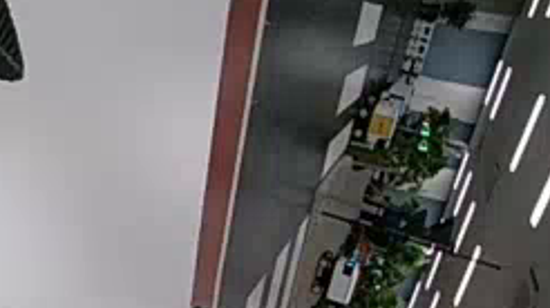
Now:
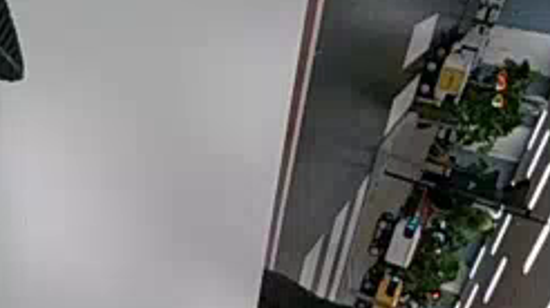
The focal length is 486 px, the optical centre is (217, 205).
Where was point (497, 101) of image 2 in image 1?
[423, 145]
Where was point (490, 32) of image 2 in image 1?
[415, 82]
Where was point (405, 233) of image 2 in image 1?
[345, 270]
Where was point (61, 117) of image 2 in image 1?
[6, 192]
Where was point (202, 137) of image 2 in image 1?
[126, 198]
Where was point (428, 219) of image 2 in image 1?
[366, 257]
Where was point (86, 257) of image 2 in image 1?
[24, 302]
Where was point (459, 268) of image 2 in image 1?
[397, 304]
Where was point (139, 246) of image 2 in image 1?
[72, 291]
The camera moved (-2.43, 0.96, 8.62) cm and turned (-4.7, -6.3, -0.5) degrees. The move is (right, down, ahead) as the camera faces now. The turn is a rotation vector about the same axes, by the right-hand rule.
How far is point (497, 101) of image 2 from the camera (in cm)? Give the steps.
In image 1: (423, 145)
Lens distortion: small
Without the rotation = (423, 145) rotated by (4.7, 6.3, 0.5) degrees = (494, 102)
Shift in x = 494 - 497 = -3 px, too small to triangulate
Depth ≈ 778.5 cm
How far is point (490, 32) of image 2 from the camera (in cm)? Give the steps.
In image 1: (415, 82)
Lens distortion: small
Without the rotation = (415, 82) rotated by (4.7, 6.3, 0.5) degrees = (488, 33)
Shift in x = 488 - 490 = -2 px, too small to triangulate
Depth ≈ 895.1 cm
